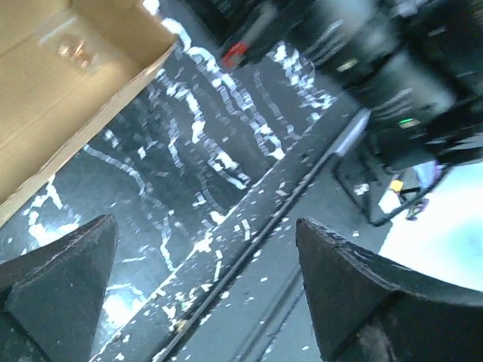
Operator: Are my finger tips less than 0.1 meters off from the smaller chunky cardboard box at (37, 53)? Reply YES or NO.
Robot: NO
